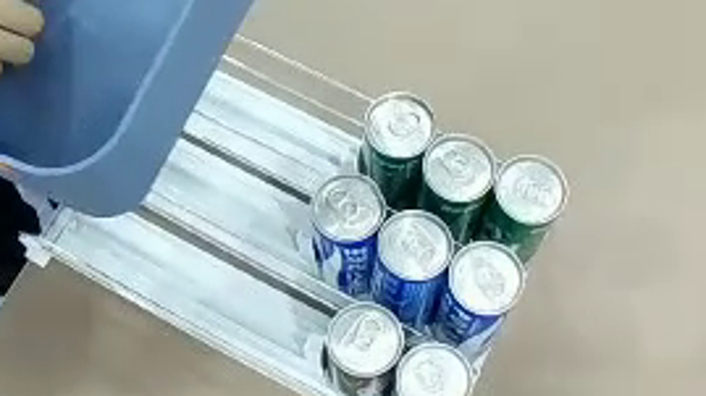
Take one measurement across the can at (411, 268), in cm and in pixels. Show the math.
Actual size ~ 4.6 cm
Opposite edges: (377, 264), (444, 273)
Apparent size = sqrt((444 - 377)**2 + (273 - 264)**2) = 68 px
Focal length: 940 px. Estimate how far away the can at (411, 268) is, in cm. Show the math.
Distance from the camera = focal length * actual size / apparent size = 940 * 4.6 / 68 = 63.6 cm
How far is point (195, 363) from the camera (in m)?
0.747
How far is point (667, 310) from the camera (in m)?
0.751
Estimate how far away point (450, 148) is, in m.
0.658
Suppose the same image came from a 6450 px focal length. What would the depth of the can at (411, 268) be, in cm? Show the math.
Distance from the camera = focal length * actual size / apparent size = 6450 * 4.6 / 68 = 436.3 cm
